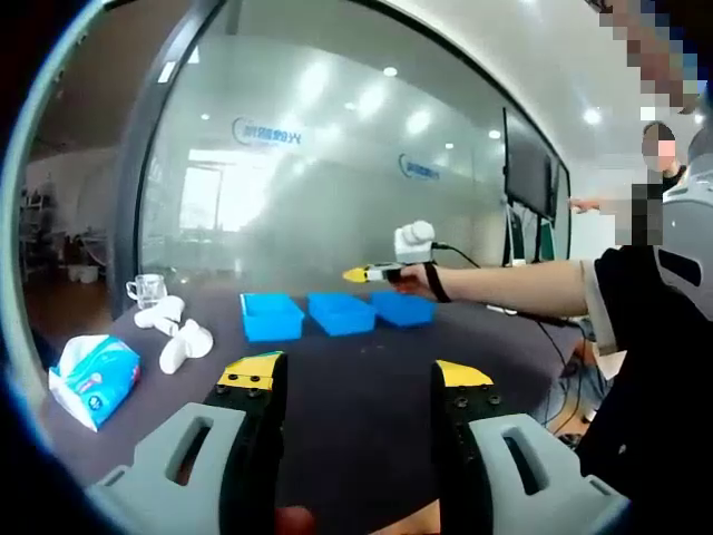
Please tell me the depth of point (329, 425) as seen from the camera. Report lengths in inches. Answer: 8.4 in.
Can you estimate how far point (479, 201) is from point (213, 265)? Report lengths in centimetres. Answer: 131.1 cm.
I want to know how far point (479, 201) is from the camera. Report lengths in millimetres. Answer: 1200 mm.
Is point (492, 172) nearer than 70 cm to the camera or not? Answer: No.
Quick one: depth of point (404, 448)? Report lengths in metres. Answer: 0.182 m.
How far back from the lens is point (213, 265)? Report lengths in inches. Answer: 24.6 in.
